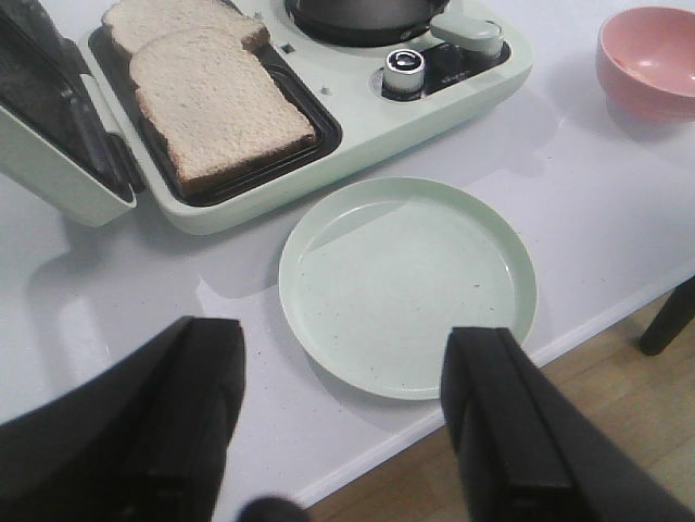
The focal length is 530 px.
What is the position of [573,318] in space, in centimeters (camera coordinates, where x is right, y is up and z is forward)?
(16.3, -5.9, 38.7)

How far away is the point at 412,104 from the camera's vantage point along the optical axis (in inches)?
17.06

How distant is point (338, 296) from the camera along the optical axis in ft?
1.286

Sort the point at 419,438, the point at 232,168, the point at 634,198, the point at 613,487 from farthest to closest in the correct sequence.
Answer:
the point at 634,198 → the point at 232,168 → the point at 419,438 → the point at 613,487

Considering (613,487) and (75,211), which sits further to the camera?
(75,211)

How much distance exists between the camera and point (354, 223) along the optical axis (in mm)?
430

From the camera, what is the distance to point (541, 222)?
438 mm

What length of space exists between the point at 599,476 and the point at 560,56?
0.578 meters

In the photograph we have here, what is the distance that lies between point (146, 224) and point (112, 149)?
0.085 meters

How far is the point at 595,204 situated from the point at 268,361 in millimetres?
297

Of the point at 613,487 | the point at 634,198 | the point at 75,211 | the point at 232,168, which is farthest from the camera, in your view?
the point at 634,198

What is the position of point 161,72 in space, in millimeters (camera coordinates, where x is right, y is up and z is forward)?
(-149, 131, 427)

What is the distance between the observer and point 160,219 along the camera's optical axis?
44.3 centimetres

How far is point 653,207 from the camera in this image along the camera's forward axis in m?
0.448

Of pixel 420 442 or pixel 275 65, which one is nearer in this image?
pixel 420 442

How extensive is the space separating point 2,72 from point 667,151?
1.678 feet

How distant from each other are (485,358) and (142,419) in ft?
0.196

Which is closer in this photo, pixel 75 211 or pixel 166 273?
pixel 75 211

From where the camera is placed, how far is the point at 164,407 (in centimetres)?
8.5

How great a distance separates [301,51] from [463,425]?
16.94 inches

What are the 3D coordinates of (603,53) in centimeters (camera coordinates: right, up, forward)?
(22.4, 16.1, 47.3)

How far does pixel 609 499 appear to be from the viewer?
2.61 inches

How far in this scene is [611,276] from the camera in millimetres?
408
